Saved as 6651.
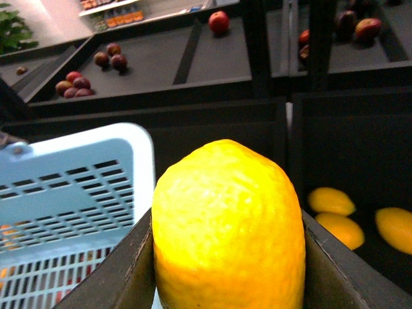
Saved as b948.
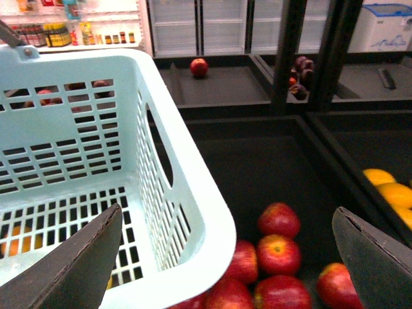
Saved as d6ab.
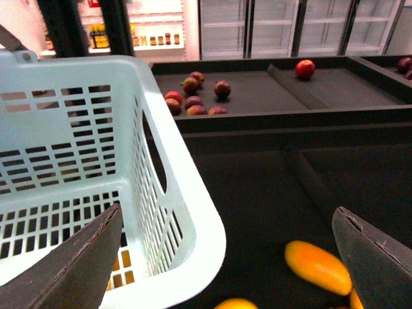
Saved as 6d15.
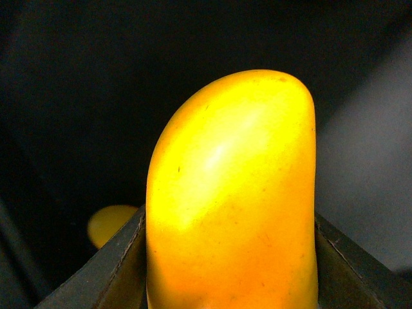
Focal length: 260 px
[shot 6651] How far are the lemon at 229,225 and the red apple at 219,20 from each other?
125.5 cm
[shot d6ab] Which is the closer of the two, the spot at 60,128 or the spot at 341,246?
The spot at 341,246
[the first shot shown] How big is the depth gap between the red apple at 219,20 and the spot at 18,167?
90.6 cm
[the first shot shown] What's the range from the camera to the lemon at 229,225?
6.8 cm
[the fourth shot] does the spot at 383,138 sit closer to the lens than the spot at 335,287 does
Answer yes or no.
No
